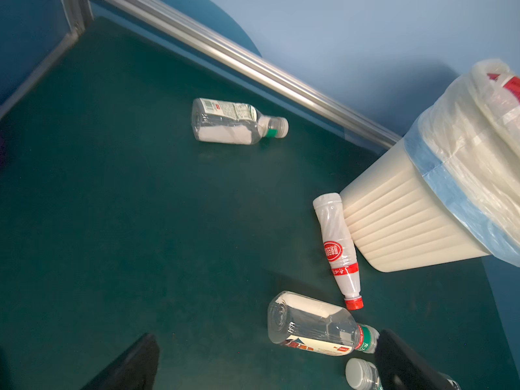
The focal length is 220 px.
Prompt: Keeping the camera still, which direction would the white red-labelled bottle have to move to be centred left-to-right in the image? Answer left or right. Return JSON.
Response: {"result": "left"}

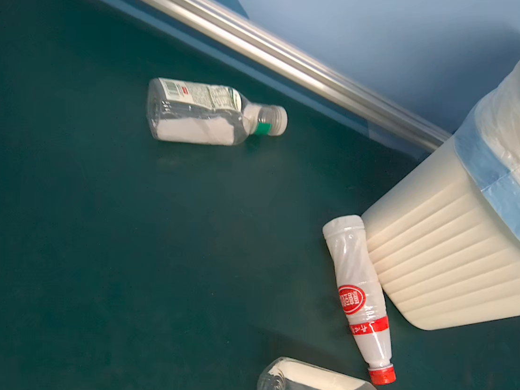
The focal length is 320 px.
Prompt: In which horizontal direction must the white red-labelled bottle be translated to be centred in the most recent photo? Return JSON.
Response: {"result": "left"}

